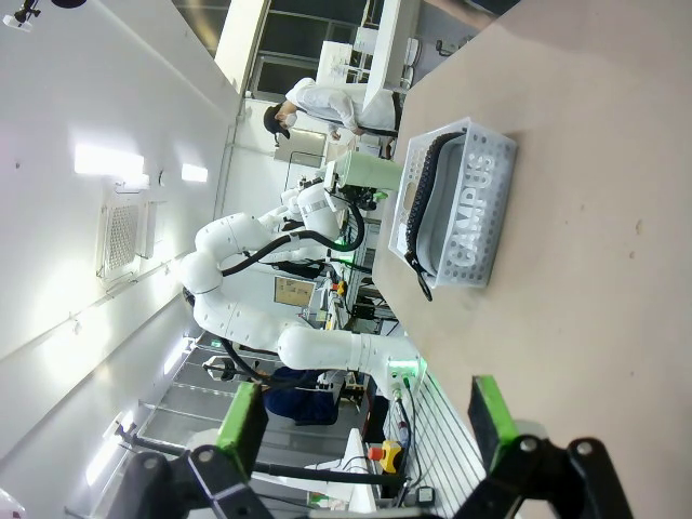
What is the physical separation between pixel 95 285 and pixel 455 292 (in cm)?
273.9

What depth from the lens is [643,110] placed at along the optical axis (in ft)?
0.768

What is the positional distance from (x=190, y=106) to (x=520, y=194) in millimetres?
4165

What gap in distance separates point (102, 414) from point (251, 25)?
545.9 centimetres

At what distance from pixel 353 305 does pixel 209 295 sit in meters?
1.563

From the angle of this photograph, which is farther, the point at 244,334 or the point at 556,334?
the point at 244,334

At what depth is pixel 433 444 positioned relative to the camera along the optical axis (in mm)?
849

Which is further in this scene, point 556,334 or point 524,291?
point 524,291

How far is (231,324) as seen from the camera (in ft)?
3.344

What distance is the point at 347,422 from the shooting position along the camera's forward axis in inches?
157.65

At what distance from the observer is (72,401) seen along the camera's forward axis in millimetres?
2200

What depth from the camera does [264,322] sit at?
1031mm

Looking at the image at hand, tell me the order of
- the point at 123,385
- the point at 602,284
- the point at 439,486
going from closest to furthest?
1. the point at 602,284
2. the point at 439,486
3. the point at 123,385

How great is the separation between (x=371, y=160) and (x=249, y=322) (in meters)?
0.528

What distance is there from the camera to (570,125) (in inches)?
13.36

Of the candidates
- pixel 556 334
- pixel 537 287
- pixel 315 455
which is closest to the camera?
pixel 556 334

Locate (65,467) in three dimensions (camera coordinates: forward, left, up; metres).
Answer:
(2.004, 2.002, -1.425)

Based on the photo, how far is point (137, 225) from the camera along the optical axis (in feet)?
9.807

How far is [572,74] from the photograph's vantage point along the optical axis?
1.097 ft

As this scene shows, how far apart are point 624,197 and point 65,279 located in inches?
106.42

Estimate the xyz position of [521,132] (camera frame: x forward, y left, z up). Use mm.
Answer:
(441, -221, 171)

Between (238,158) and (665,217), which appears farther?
(238,158)

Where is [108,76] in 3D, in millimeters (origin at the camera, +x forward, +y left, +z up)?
(2085, 1614, 1297)
